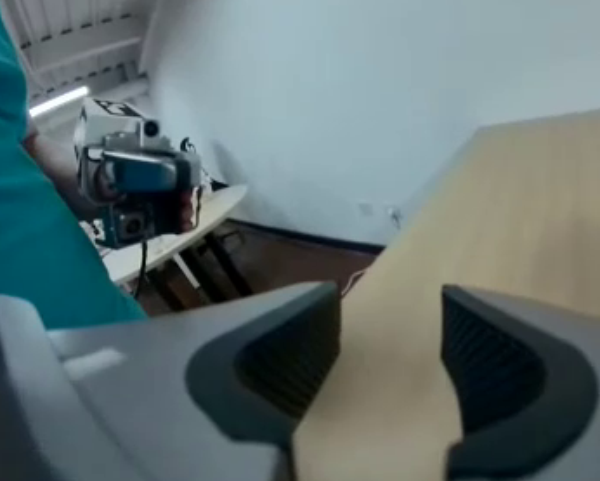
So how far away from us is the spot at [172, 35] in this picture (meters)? 2.10 meters
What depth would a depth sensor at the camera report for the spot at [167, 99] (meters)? 3.17 meters
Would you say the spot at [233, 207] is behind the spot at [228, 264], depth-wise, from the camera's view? no
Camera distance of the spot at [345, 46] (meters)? 0.90 meters
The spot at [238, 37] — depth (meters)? 1.39 meters
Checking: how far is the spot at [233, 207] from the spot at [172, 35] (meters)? 2.17 meters
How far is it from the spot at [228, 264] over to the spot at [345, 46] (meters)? 1.54 meters
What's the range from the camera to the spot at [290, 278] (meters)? 2.22 meters
